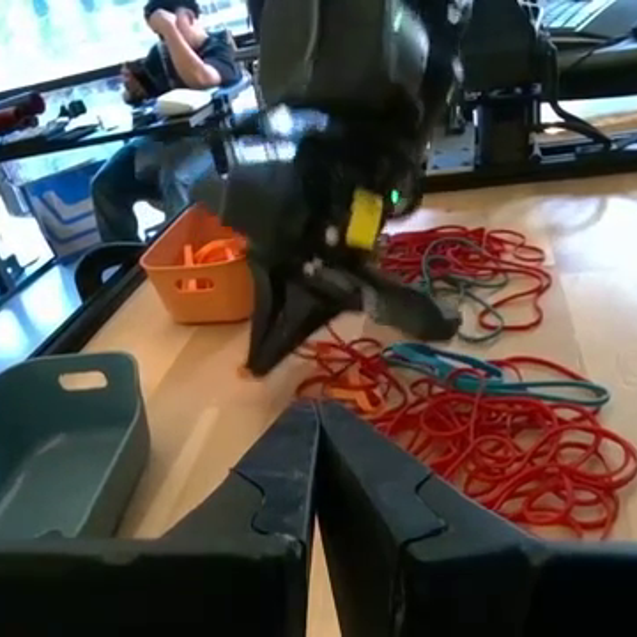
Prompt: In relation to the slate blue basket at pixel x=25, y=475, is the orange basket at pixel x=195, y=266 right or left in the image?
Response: right

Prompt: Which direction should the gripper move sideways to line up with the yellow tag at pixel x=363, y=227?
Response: right

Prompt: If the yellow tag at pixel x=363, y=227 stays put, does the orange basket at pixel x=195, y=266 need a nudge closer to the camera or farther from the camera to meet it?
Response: closer

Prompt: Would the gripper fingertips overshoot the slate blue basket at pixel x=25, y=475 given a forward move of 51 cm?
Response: yes

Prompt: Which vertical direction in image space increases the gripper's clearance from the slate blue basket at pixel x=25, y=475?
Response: up

